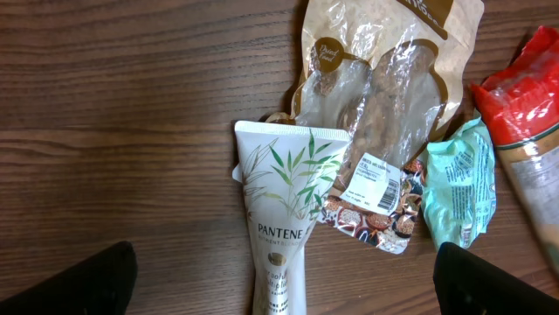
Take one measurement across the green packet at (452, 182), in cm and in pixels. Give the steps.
Physical span ≈ 6.1 cm
Opposite edges: (426, 183), (495, 182)
Span in pixels = √((495 − 426)² + (183 − 182)²) = 69 px
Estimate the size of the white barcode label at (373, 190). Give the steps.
Physical span ≈ 3.9 cm
Opposite edges: (364, 208), (387, 164)
Span in pixels = √((387 − 364)² + (208 − 164)²) = 50 px
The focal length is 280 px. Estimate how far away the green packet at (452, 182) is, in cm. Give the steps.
Distance = focal length × physical span / span in pixels = 280 × 6.1 / 69 = 24.8 cm
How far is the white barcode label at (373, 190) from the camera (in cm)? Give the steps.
Distance = focal length × physical span / span in pixels = 280 × 3.9 / 50 = 21.8 cm
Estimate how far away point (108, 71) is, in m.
0.19
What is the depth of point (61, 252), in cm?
20.1
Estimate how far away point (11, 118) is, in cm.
18.1
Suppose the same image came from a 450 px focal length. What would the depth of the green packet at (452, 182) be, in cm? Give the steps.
Distance = focal length × physical span / span in pixels = 450 × 6.1 / 69 = 39.8 cm
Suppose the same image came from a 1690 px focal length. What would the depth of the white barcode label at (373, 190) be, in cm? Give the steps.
Distance = focal length × physical span / span in pixels = 1690 × 3.9 / 50 = 131.8 cm
